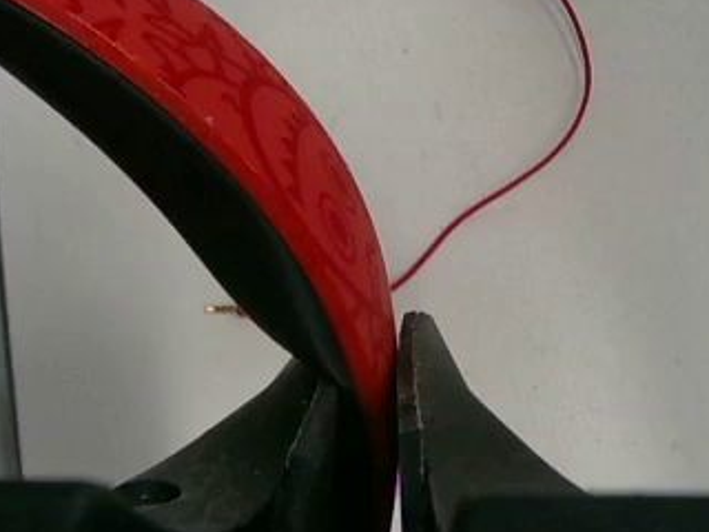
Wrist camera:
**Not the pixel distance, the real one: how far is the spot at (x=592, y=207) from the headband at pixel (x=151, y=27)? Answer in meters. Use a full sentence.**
A straight line from the spot at (x=592, y=207) to the headband at pixel (x=151, y=27) would be 0.364 meters long.

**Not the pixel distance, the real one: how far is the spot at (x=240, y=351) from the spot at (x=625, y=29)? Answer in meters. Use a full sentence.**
A straight line from the spot at (x=240, y=351) to the spot at (x=625, y=29) would be 0.272 meters long.

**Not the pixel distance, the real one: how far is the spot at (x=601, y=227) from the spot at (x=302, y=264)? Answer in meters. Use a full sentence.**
A straight line from the spot at (x=601, y=227) to the spot at (x=302, y=264) would be 0.354 meters long.

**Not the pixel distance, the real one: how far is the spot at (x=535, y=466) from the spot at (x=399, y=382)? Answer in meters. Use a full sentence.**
A straight line from the spot at (x=535, y=466) to the spot at (x=399, y=382) would be 0.032 meters long.

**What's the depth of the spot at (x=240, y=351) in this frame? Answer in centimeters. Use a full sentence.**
The estimated depth of the spot at (x=240, y=351) from the camera is 39.1 centimeters.

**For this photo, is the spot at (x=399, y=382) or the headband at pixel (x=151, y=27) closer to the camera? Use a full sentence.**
Out of the spot at (x=399, y=382) and the headband at pixel (x=151, y=27), closest to the camera is the headband at pixel (x=151, y=27).

